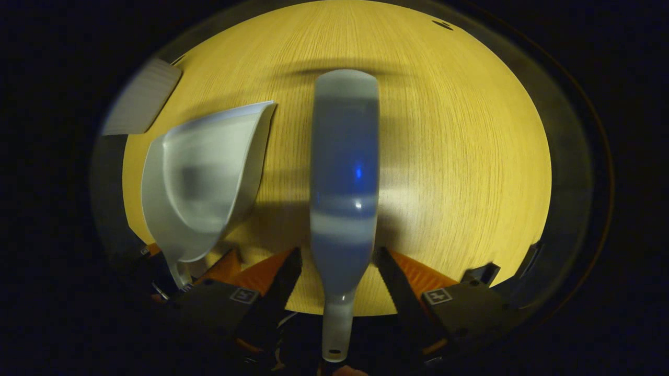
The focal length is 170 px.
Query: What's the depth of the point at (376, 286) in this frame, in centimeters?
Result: Approx. 14.8 centimeters.
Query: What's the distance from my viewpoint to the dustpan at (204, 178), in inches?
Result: Approx. 5.6 inches.
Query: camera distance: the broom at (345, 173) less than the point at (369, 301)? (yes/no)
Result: Yes.
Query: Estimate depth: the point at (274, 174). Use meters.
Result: Approx. 0.139 meters.
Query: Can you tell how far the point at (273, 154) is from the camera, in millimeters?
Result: Approx. 137 millimeters.
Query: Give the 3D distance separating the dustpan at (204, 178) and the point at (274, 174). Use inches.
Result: Approx. 3.5 inches.
